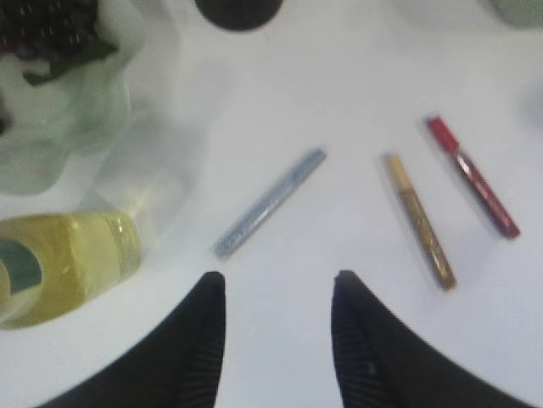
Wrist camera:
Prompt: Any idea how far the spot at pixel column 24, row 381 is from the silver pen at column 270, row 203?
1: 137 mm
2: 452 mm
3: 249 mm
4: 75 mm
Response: 3

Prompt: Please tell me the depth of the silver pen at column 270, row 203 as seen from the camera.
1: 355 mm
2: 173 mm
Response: 1

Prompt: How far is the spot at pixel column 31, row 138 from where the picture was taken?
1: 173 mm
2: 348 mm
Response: 2

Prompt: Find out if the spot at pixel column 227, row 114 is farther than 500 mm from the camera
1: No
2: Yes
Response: 1

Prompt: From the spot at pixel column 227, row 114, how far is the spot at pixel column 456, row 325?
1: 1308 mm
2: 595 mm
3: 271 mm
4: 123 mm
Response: 3

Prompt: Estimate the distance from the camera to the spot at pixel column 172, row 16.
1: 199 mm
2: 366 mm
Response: 2

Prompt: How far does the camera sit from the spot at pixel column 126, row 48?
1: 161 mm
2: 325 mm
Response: 2

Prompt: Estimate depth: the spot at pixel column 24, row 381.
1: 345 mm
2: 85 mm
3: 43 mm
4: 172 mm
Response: 1

